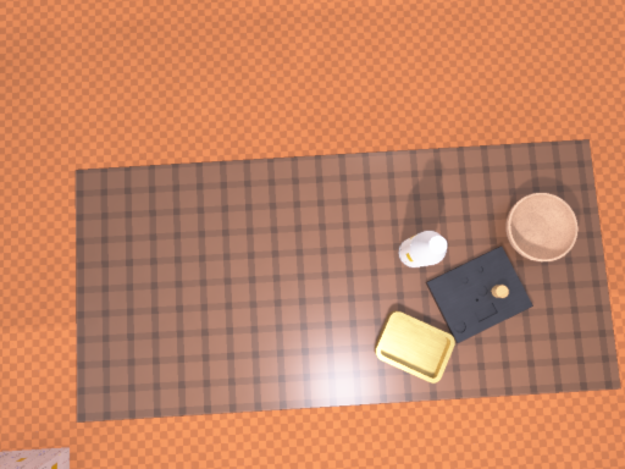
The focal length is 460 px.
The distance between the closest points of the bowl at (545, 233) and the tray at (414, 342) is 220 millimetres.
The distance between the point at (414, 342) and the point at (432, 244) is 266 millimetres.
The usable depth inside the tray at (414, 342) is 25 millimetres.
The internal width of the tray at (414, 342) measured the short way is 87 millimetres.
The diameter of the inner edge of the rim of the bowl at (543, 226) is 134 millimetres.
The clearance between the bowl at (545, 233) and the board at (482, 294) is 18 millimetres.
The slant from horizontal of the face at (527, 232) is 0°.
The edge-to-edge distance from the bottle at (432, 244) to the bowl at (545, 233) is 158 millimetres.
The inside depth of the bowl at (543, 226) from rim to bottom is 45 millimetres.
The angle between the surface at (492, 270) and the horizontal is 0°.
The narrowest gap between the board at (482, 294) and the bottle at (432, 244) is 36 millimetres.
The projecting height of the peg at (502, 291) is 25 millimetres.
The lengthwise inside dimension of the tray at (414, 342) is 125 millimetres.
